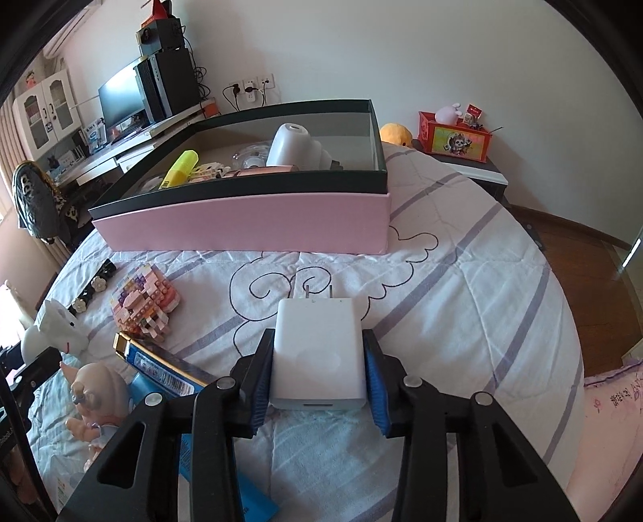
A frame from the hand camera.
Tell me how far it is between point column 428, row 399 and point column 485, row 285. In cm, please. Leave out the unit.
10.1
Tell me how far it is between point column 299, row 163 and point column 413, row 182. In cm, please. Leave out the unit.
10.8
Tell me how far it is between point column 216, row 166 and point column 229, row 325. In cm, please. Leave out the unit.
16.8
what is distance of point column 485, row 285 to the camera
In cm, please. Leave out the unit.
13.0
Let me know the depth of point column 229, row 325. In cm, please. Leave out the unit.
13.6
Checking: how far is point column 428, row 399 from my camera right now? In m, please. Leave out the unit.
0.065
